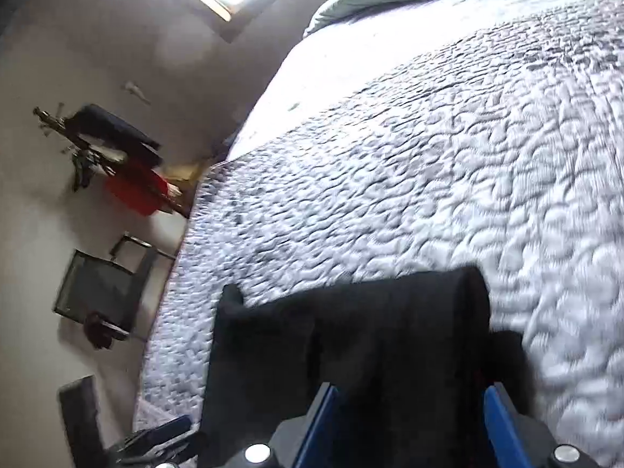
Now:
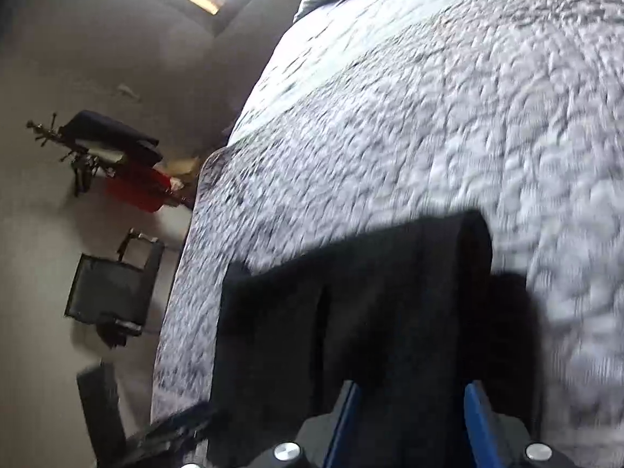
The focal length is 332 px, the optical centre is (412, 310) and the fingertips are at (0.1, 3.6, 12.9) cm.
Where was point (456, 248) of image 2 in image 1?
[455, 300]
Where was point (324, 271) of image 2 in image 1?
[319, 308]
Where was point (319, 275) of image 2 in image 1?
[314, 311]
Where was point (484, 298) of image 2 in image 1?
[481, 354]
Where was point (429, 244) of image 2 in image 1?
[428, 294]
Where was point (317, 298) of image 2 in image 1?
[310, 333]
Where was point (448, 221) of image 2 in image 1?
[447, 275]
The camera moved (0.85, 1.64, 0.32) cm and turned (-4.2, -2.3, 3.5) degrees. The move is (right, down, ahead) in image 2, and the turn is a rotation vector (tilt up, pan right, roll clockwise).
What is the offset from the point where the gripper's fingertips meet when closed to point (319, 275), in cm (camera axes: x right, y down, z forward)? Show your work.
In image 1: (314, 311)
Lens distortion: too large to triangulate
Depth ≈ 20.2 cm
Right of the camera ≈ -5.8 cm
Down from the camera ≈ -2.2 cm
Offset = (right, down, depth) − fingertips = (-5.8, -2.2, 20.2) − (0.1, 3.6, 12.9) = (-5.9, -5.8, 7.3) cm
Between the fingers? no
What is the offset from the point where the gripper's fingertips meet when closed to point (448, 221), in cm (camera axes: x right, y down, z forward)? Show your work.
In image 1: (447, 275)
Lens distortion: too large to triangulate
Depth ≈ 15.7 cm
Right of the camera ≈ 1.8 cm
Down from the camera ≈ -4.4 cm
Offset = (right, down, depth) − fingertips = (1.8, -4.4, 15.7) − (0.1, 3.6, 12.9) = (1.7, -8.0, 2.8) cm
Between the fingers? no
